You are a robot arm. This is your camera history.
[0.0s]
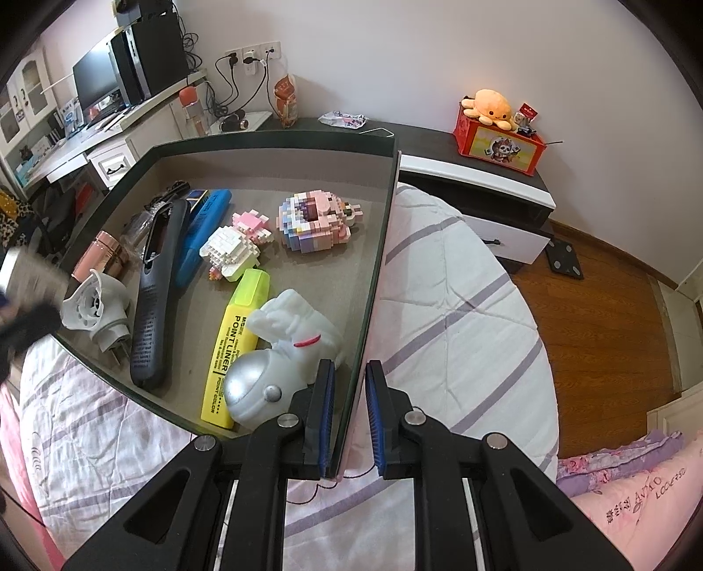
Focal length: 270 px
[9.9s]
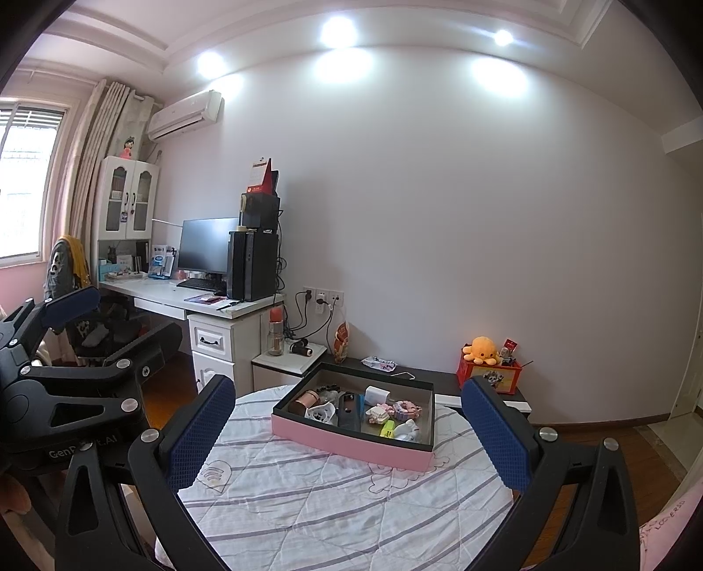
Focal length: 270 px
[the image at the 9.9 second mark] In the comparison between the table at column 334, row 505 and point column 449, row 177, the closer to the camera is the table at column 334, row 505.
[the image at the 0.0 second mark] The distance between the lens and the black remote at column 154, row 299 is 15.3 centimeters.
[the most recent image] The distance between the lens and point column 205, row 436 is 8.0 centimeters.
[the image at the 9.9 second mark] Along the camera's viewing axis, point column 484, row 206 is 129.0 centimeters out.
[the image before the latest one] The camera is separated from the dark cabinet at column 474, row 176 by 76.0 centimeters.
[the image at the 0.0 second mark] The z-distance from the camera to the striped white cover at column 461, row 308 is 17.5 centimeters.
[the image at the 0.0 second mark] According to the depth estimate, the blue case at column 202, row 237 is 19.2 centimeters from the camera.
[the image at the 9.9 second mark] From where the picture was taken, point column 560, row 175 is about 112.1 centimeters away.
